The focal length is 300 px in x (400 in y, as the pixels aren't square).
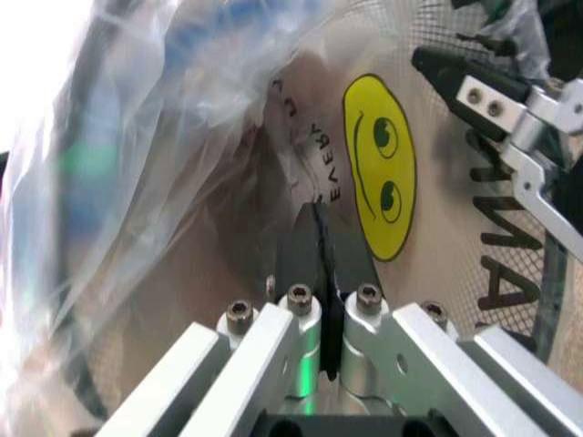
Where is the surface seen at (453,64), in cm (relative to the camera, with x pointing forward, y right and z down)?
(15.6, 8.6, -6.2)

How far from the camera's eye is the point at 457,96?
15.6cm

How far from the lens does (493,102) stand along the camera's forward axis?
0.476ft

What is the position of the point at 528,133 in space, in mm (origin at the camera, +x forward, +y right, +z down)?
(135, 110, -30)

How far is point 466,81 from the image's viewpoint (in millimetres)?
152

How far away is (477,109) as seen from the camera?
0.490ft

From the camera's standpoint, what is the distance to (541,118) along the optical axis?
0.436ft

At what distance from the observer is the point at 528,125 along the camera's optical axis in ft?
0.443

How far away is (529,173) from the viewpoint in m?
0.135

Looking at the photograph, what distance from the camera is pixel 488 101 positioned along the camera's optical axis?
0.146m

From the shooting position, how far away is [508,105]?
0.459ft

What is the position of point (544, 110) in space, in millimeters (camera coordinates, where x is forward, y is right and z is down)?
(132, 114, -37)
